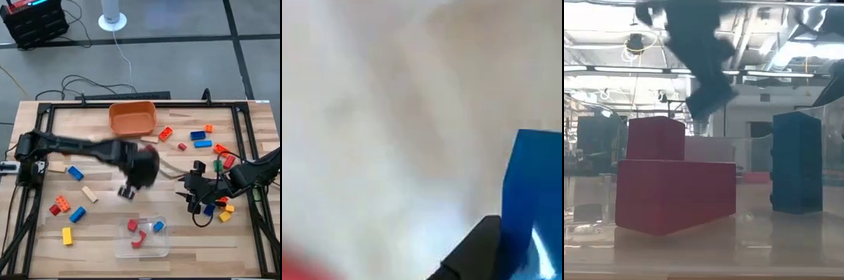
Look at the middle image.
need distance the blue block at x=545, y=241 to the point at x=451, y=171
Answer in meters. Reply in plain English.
The distance from the blue block at x=545, y=241 to the point at x=451, y=171 is 0.154 m.
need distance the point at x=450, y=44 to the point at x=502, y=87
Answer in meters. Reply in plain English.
The distance from the point at x=450, y=44 to the point at x=502, y=87 is 0.041 m.
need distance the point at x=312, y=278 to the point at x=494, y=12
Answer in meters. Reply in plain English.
The distance from the point at x=312, y=278 to the point at x=494, y=12 is 0.199 m.
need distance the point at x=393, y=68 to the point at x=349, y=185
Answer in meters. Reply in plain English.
The distance from the point at x=393, y=68 to the point at x=349, y=185 is 0.077 m.
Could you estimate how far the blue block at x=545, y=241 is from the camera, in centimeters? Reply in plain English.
The blue block at x=545, y=241 sits 8.4 cm from the camera.
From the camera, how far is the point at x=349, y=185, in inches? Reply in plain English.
The point at x=349, y=185 lies at roughly 10.0 in from the camera.
